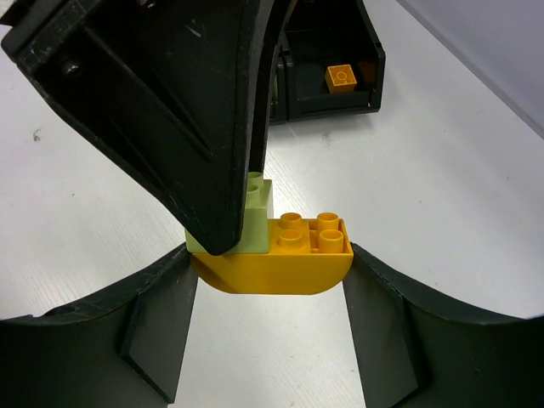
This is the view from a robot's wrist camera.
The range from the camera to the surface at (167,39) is 3.6 inches.
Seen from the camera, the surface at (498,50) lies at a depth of 18.9 inches.
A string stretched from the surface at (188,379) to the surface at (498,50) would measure 23.2 inches.
